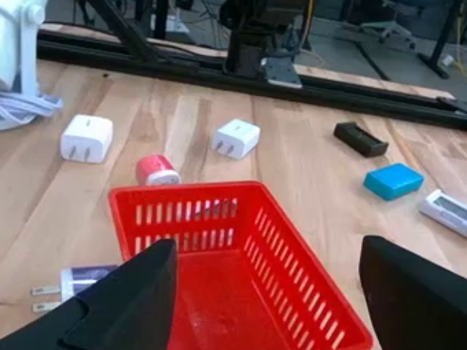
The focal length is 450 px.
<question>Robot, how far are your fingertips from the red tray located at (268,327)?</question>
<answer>19.7cm</answer>
